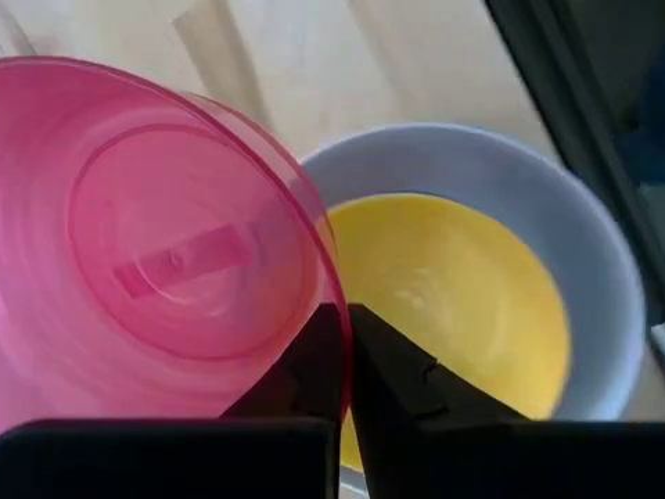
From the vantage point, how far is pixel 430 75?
223mm

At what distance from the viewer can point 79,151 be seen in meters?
0.118

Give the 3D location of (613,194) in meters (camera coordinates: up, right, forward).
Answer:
(0.026, 0.133, 0.223)

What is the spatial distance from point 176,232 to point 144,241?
1.1 cm

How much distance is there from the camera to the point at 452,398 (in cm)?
6.4

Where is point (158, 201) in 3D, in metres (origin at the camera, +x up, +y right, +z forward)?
(0.014, -0.050, 0.124)

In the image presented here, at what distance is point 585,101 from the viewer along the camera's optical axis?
21.7cm

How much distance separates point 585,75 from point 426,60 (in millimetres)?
73

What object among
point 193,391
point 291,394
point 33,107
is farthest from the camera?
point 193,391

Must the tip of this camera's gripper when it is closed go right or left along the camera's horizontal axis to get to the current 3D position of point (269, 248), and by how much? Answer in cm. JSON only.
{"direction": "left", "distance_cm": 2.0}

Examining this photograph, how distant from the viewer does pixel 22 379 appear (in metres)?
0.126

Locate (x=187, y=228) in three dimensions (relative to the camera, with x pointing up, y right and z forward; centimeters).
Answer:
(0.6, -4.2, 12.6)

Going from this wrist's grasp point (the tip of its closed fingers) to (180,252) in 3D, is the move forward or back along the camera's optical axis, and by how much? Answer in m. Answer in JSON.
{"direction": "forward", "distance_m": 0.019}

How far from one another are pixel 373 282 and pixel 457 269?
3.8cm

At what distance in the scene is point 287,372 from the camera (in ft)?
0.229

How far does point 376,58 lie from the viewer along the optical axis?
0.225 metres

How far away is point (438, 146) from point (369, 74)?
0.072 meters

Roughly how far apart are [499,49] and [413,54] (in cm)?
3.9

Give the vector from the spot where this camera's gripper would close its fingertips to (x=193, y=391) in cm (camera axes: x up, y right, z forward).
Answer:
(-2.3, -4.5, 2.4)

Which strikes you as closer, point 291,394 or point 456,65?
point 291,394

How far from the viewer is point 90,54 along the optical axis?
0.248 metres

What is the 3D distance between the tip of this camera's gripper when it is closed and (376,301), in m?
0.103

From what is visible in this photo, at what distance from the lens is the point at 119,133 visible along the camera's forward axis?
0.118 metres

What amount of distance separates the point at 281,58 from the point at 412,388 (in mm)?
208

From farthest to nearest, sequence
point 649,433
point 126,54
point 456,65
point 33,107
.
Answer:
point 126,54, point 456,65, point 33,107, point 649,433

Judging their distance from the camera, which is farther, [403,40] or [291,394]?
[403,40]

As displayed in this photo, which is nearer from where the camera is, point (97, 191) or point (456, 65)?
point (97, 191)
